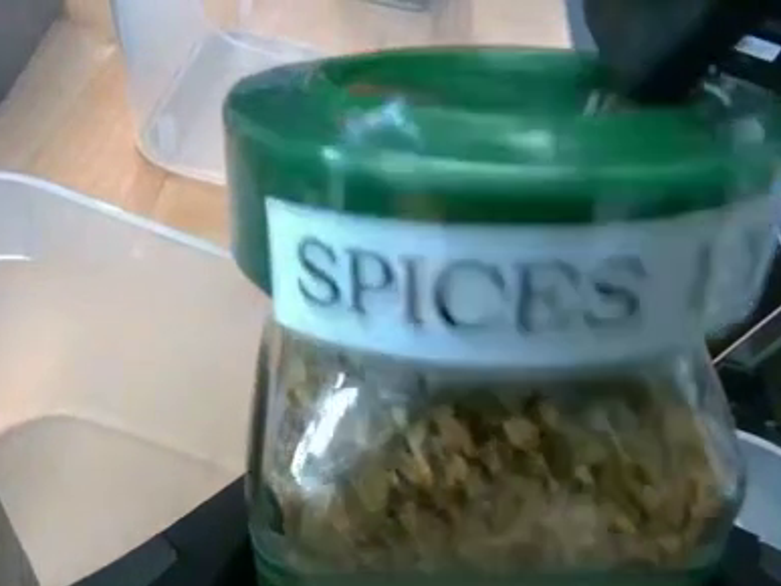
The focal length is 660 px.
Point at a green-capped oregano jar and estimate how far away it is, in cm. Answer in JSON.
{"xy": [503, 229], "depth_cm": 4.6}
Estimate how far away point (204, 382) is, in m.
0.18
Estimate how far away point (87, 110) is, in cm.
26.0
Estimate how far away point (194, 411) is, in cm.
17.8
